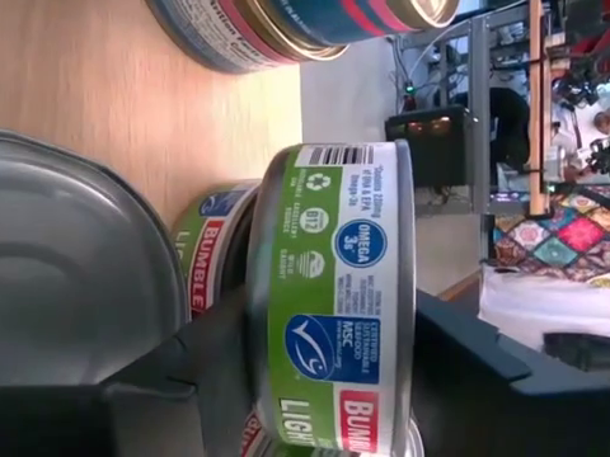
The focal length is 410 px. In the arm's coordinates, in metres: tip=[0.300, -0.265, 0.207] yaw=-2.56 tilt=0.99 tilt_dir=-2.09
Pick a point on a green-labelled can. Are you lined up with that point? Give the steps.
Green-labelled can: pixel (339, 255)
Spot straight below the gripper: (213, 287)
Gap right in the picture ~ -0.022 m, after correcting for the viewing angle (in raw pixels, the point is right of the landing spot)
Gap up in the picture ~ 0.012 m
Picture right, in the arm's axes = (cos(yaw), sin(yaw)) = (cos(-2.56), sin(-2.56)) = (-0.836, -0.549)
Picture up, in the arm's axes = (-sin(yaw), cos(yaw)) = (0.549, -0.836)
Move = gap right * picture right + gap up * picture up = -0.022 * (-0.836, -0.549) + 0.012 * (0.549, -0.836) = (0.025, 0.002) m
Goal = tip + move = (0.300, -0.265) + (0.025, 0.002) = (0.325, -0.263) m
Distance to move = sqrt(0.025**2 + 0.002**2) = 0.025 m
Lined up (within 0.02 m)? 0.025 >= 0.02, so no
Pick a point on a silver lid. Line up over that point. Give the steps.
Silver lid: pixel (4, 268)
Spot straight below the gripper: (213, 287)
Gap right in the picture ~ -0.055 m
Gap up in the picture ~ 0.007 m
Picture right, in the arm's axes = (cos(yaw), sin(yaw)) = (cos(-2.56), sin(-2.56)) = (-0.836, -0.549)
Picture up, in the arm's axes = (-sin(yaw), cos(yaw)) = (0.549, -0.836)
Move = gap right * picture right + gap up * picture up = -0.055 * (-0.836, -0.549) + 0.007 * (0.549, -0.836) = (0.050, 0.024) m
Goal = tip + move = (0.300, -0.265) + (0.050, 0.024) = (0.350, -0.241) m
Distance to move = sqrt(0.050**2 + 0.024**2) = 0.055 m
Lined up to begin with (within 0.02 m)? 0.055 >= 0.02, so no
